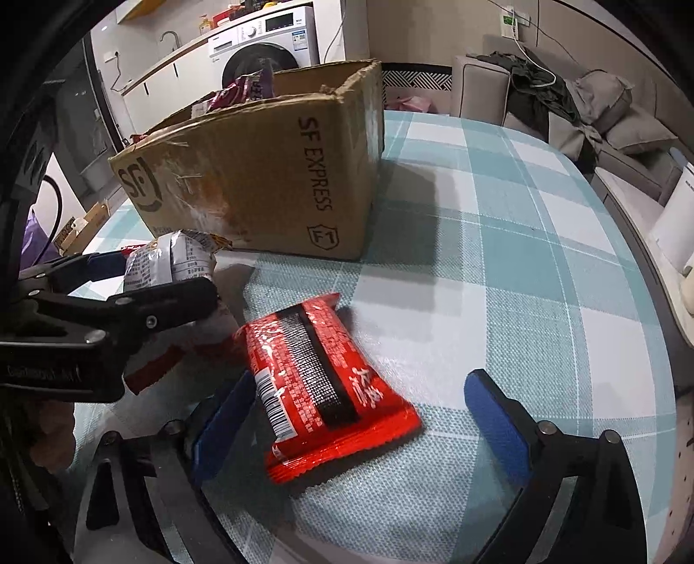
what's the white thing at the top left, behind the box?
It's a front-loading washing machine.

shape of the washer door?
round

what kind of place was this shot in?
It looks like a home, with a living area and a kitchen counter in the background.

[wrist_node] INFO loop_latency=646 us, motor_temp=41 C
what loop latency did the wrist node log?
The wrist node logged a loop latency of 646 us.

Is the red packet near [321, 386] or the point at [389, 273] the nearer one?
the red packet near [321, 386]

